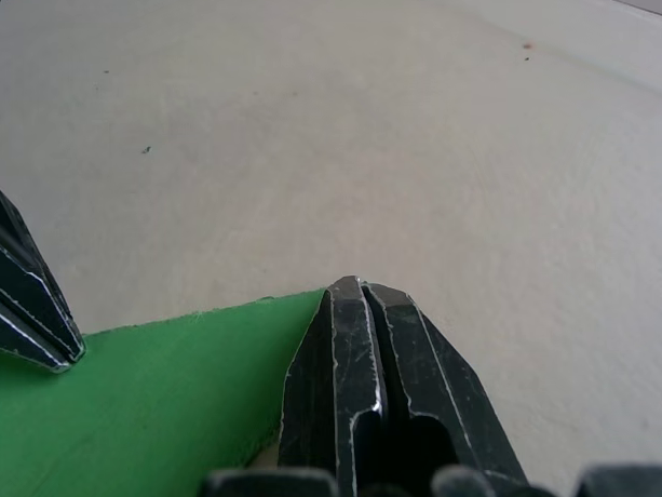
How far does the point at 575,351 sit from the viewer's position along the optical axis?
9.8 cm

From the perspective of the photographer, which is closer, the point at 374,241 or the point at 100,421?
the point at 100,421

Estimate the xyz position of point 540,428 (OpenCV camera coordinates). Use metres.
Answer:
(0.044, 0.038, 0.088)

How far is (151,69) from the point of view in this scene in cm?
17.1

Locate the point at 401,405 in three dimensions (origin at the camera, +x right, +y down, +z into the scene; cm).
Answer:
(1.0, 2.2, 6.0)

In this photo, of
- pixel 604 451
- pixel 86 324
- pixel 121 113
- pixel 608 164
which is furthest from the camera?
pixel 121 113

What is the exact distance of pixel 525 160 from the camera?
0.134m

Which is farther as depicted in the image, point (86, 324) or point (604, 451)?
point (86, 324)

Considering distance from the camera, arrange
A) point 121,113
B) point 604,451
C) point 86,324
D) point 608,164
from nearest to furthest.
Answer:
point 604,451
point 86,324
point 608,164
point 121,113

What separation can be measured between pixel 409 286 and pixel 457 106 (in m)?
0.078

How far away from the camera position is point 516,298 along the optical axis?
0.106 meters

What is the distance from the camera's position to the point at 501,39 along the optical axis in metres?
0.174

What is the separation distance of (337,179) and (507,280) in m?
0.058

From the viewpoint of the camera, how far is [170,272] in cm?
11.5

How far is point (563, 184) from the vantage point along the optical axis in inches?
5.03

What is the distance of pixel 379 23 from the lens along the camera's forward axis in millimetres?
184

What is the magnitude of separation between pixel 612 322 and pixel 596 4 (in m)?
0.164

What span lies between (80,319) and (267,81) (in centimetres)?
10.6

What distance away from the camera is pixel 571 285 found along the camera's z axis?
108mm

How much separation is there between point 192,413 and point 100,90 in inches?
5.45

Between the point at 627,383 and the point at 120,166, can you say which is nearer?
the point at 627,383

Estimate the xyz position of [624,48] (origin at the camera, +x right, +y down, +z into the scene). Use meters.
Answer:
(0.120, -0.082, 0.168)

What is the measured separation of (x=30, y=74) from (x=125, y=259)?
4.63 inches
